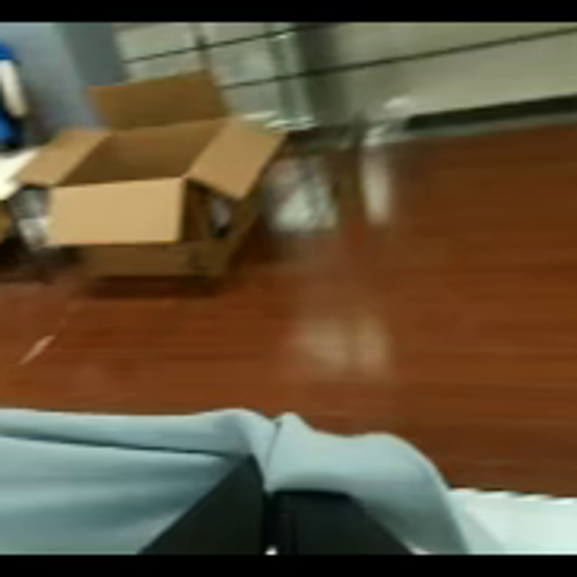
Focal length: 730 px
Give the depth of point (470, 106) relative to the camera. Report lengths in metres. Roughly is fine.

About 2.7m

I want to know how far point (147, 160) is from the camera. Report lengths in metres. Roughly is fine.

About 2.8m

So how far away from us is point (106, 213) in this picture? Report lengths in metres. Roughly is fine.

About 2.5m

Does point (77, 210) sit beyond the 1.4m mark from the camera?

Yes

